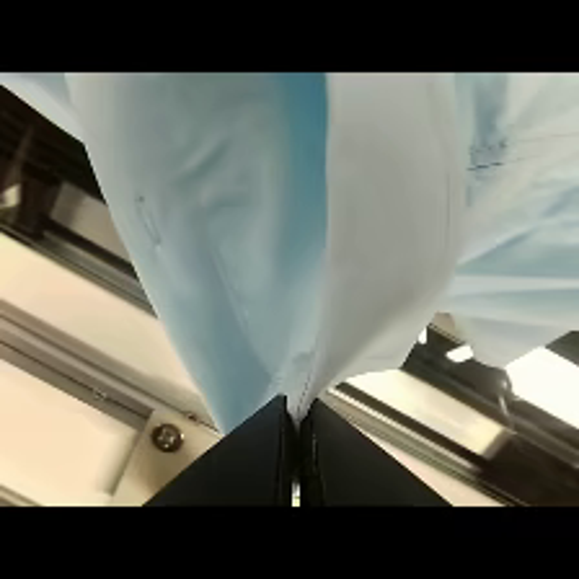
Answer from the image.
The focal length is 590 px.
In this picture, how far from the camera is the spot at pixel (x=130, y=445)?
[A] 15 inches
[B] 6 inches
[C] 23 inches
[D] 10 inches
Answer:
[A]
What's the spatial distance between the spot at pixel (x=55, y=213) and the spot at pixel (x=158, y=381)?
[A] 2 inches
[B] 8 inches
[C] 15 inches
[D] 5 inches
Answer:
[D]
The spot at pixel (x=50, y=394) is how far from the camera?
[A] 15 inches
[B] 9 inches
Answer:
[A]
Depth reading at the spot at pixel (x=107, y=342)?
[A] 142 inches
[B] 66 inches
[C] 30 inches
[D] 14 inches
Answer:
[D]
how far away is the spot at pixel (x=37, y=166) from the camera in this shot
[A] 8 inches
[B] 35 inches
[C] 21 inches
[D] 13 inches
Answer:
[D]
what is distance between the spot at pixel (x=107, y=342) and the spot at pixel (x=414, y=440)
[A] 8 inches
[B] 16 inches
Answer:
[A]
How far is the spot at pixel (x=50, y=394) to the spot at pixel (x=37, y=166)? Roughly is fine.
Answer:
5 inches
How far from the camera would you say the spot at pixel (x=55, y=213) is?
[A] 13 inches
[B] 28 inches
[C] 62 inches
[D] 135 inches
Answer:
[A]
